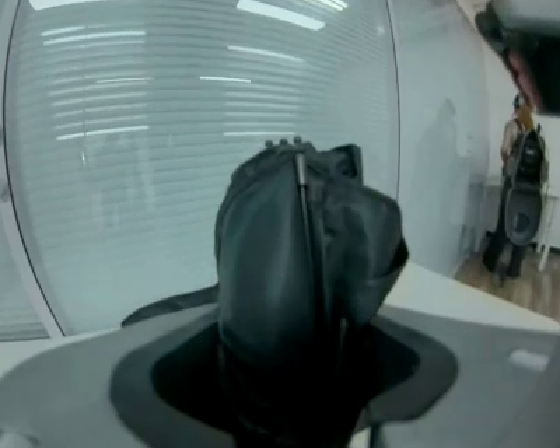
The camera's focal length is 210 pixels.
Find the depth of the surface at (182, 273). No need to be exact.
0.46 meters

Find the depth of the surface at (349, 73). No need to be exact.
0.58 meters

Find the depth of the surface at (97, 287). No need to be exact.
0.36 meters

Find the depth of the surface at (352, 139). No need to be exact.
0.65 meters

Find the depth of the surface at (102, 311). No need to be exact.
0.38 meters

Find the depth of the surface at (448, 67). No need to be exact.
1.00 meters

